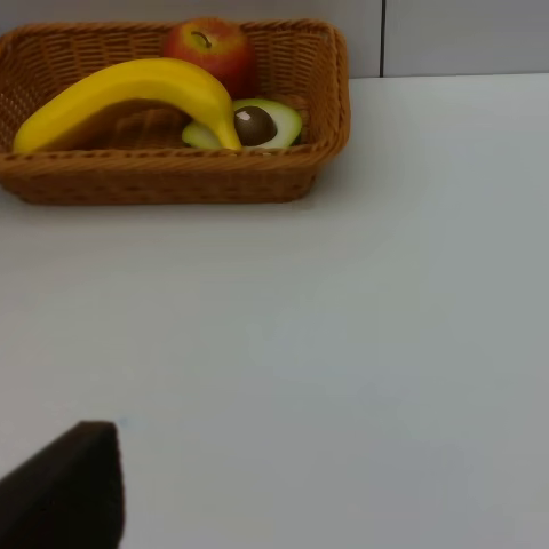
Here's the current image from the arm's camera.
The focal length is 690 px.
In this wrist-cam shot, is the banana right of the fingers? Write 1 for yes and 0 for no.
0
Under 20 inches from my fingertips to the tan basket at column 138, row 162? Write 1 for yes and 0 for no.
1
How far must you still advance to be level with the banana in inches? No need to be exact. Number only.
16
